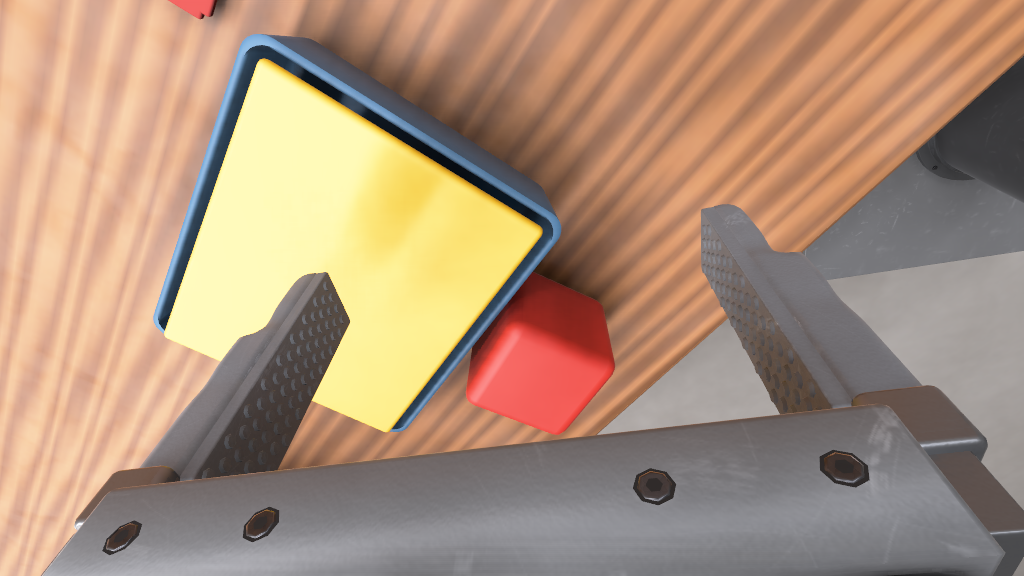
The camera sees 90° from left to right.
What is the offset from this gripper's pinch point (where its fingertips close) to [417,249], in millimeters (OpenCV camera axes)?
(-34, -8, 32)

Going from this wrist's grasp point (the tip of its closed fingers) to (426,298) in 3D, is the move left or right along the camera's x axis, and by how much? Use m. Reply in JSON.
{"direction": "left", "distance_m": 0.033}

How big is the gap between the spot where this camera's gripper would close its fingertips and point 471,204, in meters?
0.034

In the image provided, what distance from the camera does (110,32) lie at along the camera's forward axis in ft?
0.616

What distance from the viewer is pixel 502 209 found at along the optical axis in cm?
17.7

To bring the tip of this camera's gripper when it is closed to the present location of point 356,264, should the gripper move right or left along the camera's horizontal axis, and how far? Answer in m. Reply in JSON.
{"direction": "left", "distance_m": 0.058}

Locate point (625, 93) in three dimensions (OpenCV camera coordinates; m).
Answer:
(0.043, -0.074, 0.194)

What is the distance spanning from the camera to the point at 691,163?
209 mm

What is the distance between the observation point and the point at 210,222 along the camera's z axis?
18.3 cm

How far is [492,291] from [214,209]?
0.103m

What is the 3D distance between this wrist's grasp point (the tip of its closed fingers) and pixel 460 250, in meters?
0.037

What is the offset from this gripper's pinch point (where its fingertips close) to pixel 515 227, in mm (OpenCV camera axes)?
(1, -16, 26)

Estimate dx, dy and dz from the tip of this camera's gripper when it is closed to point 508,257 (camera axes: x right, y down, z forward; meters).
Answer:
(-0.001, -0.005, 0.032)

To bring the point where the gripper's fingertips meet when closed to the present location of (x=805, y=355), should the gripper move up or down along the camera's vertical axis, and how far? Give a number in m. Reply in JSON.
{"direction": "down", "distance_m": 0.017}

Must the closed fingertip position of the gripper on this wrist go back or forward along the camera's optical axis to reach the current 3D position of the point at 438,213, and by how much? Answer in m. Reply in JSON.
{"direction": "forward", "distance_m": 0.024}

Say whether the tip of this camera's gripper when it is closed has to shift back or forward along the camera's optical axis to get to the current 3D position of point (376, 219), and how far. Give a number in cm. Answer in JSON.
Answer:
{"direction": "forward", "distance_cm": 2.6}

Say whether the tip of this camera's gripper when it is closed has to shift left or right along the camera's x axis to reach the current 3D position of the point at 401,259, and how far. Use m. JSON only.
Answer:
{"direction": "left", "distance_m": 0.041}

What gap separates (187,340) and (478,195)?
0.462 ft

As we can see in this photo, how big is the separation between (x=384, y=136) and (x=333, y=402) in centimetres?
12.7

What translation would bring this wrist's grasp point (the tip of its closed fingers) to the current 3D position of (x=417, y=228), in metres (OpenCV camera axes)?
(-0.033, -0.015, 0.027)
